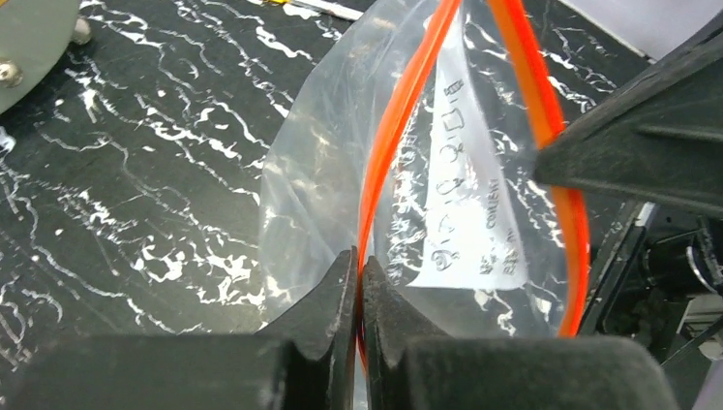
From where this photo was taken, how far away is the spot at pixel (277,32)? 44.6 cm or so.
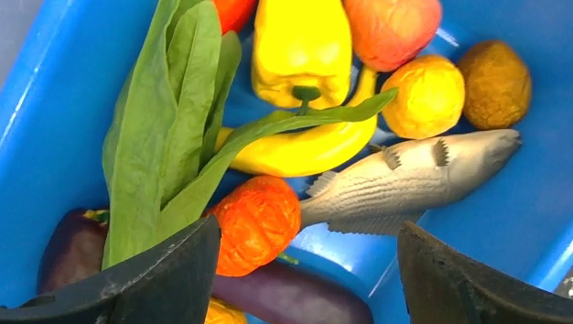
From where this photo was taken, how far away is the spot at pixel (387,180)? 29.9 cm or so.
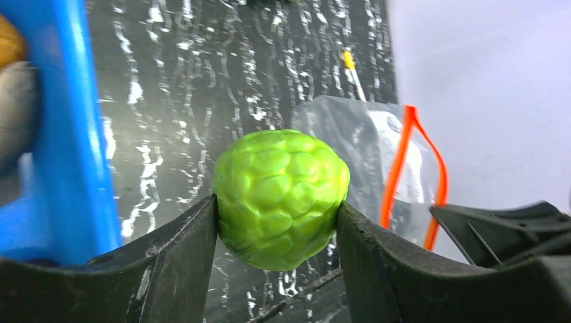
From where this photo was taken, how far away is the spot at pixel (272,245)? 12.5 cm or so.
